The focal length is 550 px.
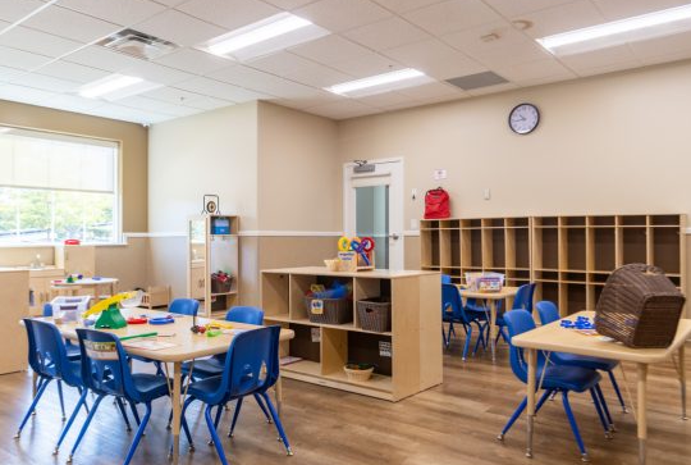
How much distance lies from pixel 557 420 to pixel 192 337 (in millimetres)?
2498

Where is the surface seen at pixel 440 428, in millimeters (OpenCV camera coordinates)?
(631, 1297, 3655)

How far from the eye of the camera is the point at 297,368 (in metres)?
4.94

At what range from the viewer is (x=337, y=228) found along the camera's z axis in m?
9.10

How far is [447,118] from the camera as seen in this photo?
8025 millimetres

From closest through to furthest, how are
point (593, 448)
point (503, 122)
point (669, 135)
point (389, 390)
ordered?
point (593, 448) < point (389, 390) < point (669, 135) < point (503, 122)

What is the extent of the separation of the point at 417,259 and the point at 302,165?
7.41ft

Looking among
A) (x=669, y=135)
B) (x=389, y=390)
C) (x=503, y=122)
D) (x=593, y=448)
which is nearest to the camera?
(x=593, y=448)

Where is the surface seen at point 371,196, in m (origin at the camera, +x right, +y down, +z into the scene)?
(0.41, -0.57, 8.80)

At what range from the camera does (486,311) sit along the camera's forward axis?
19.0ft

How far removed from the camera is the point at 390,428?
3.66m

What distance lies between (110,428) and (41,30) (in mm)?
3750

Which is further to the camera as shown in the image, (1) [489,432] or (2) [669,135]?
(2) [669,135]

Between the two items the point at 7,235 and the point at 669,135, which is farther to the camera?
the point at 7,235

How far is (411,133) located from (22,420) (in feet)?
20.7

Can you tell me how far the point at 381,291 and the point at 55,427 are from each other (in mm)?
2640

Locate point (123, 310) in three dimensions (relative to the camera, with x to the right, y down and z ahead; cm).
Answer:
(-178, 62, 438)

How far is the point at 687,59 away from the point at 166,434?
257 inches

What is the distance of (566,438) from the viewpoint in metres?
3.45

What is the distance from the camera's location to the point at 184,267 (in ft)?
28.5

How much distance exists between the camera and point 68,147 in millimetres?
8572

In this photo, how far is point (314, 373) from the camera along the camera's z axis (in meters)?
4.75

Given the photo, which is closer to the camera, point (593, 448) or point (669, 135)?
point (593, 448)
